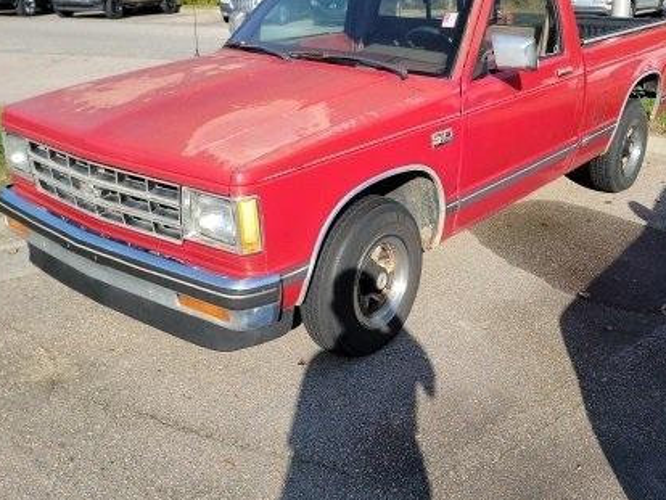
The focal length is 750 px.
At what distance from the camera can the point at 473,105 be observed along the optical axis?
3.84m

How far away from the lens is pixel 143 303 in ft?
10.7

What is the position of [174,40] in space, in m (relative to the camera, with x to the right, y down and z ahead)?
(-3.83, -5.06, 18.18)

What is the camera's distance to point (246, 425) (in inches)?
129

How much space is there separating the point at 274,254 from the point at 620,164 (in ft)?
12.6

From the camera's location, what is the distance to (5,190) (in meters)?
4.04

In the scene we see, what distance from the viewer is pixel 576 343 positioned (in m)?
3.84

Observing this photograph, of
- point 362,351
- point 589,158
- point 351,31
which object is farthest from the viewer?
point 589,158

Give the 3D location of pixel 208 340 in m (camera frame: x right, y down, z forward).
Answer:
(-0.51, 0.37, 3.16)

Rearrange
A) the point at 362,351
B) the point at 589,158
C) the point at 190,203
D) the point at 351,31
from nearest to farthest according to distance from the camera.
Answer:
the point at 190,203 < the point at 362,351 < the point at 351,31 < the point at 589,158

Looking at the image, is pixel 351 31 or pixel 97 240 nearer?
pixel 97 240

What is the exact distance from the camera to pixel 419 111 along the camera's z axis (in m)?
3.53

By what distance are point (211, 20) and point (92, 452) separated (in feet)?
77.9

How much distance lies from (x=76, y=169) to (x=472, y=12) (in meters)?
2.14

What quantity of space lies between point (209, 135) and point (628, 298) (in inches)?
102

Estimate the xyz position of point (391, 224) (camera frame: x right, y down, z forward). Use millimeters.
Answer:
(277, -122, 3535)

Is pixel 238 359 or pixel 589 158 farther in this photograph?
pixel 589 158

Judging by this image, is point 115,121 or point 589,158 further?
point 589,158

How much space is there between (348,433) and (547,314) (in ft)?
4.99

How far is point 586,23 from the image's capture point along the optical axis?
621 cm

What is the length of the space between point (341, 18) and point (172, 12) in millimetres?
24973

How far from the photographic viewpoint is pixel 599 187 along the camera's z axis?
5.97m

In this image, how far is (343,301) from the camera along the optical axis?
343 cm
